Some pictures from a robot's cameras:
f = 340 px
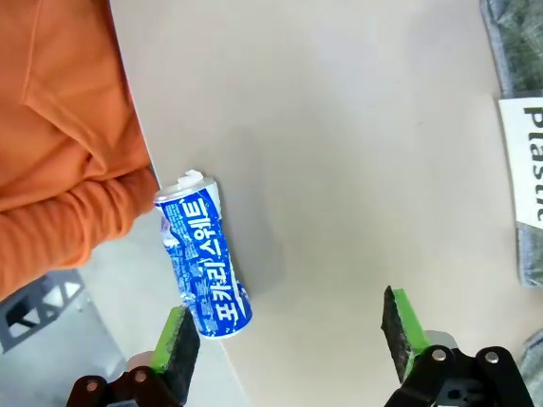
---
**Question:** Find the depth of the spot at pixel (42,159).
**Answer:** 0.257 m

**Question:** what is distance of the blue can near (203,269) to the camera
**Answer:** 0.257 m

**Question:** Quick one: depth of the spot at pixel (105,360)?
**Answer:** 1.509 m

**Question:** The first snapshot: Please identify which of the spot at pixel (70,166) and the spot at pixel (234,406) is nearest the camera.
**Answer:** the spot at pixel (70,166)

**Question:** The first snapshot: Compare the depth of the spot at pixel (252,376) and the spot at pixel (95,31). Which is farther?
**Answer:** the spot at pixel (252,376)

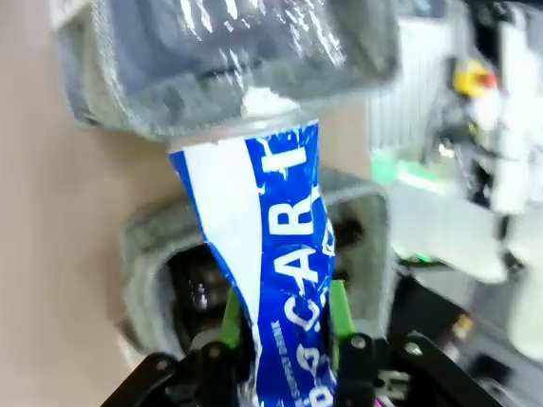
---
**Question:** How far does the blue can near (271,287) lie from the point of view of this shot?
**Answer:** 0.106 m

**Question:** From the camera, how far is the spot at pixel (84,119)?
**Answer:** 0.211 m

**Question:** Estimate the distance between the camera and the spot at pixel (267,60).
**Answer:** 0.264 m

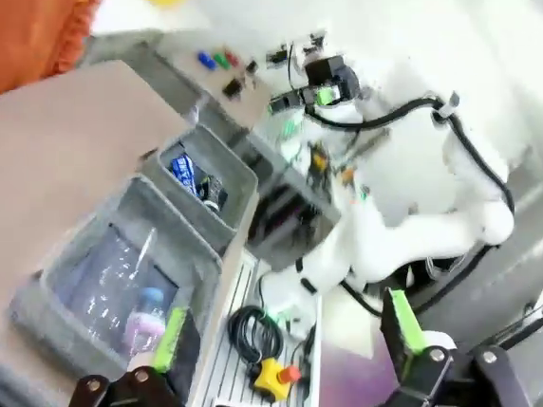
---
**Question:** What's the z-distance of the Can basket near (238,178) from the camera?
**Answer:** 0.896 m

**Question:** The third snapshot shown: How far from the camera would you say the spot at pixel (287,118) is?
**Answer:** 2.575 m

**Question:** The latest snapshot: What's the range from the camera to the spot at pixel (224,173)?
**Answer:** 0.893 m

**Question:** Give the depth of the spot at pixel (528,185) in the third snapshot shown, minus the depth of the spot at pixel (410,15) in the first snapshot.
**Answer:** 2.636 m

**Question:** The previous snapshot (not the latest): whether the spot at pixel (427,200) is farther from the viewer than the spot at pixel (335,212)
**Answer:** yes

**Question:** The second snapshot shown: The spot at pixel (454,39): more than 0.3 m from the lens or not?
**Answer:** yes

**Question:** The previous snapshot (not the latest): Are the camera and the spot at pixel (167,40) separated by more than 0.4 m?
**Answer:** no

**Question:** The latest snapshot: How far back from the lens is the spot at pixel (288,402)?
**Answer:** 0.749 m

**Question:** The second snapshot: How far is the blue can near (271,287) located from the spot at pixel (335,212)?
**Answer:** 0.209 m

